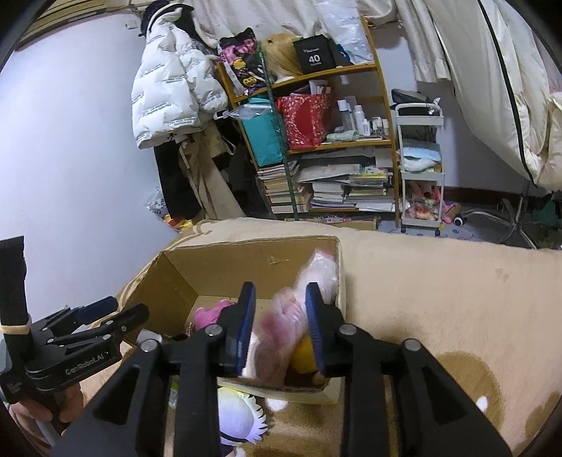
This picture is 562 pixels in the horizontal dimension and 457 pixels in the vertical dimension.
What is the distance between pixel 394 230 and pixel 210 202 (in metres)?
0.985

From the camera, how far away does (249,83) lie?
2.654 feet

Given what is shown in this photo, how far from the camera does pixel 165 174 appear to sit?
0.980 meters

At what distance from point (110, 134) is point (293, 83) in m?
1.033

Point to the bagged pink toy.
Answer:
(285, 323)

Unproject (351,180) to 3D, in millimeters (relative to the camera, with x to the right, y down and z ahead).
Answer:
(326, -244, 937)

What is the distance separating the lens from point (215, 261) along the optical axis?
0.269m

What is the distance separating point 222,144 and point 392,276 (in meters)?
1.063

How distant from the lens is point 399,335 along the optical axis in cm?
20.4

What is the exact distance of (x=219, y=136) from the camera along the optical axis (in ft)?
3.397

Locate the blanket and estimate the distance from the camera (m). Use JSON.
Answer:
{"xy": [439, 299], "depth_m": 0.217}

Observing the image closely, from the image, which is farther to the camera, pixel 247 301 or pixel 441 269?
pixel 441 269

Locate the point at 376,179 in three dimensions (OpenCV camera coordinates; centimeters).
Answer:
(42.7, -24.2, 88.2)

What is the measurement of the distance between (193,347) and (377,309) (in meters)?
0.244

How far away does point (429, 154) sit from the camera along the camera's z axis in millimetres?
692

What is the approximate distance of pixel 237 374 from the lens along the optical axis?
0.206ft

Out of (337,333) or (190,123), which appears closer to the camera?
(337,333)

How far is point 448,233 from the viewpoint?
780mm

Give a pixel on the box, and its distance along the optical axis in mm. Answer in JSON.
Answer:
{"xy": [246, 260], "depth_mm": 255}

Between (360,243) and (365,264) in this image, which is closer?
(365,264)
